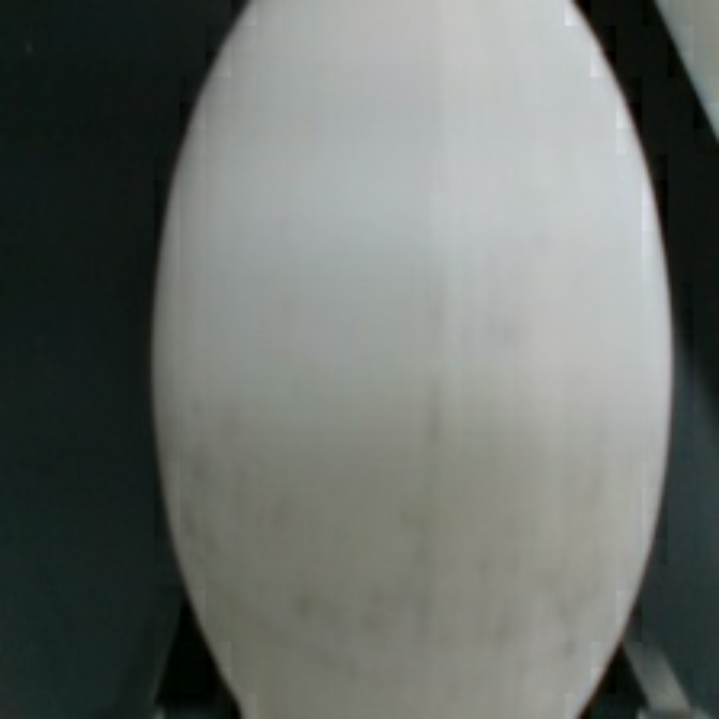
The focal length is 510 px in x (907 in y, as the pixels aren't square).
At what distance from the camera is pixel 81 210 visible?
0.298ft

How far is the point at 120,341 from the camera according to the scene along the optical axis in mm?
94

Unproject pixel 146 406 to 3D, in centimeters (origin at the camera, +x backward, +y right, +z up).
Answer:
(-9.6, -4.1, -0.6)

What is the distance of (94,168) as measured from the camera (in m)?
0.090

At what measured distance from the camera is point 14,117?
88mm

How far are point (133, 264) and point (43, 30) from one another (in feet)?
0.086

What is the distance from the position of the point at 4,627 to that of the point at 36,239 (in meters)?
0.044

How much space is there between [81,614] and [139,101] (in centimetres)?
5.7

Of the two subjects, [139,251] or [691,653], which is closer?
[139,251]

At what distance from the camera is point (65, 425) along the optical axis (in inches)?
3.75

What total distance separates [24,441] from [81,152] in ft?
0.107

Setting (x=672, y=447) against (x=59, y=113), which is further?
(x=672, y=447)

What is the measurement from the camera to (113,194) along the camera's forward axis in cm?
9.1

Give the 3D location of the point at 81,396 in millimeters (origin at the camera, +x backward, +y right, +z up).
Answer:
(-95, -53, -4)

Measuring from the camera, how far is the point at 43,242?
9.1cm

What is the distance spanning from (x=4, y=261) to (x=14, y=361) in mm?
10

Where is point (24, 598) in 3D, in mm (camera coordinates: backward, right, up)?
(-99, -66, -27)

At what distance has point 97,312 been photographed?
93mm

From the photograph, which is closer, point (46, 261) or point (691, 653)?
point (46, 261)

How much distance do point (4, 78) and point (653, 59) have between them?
11.8cm

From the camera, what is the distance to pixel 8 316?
0.301 ft
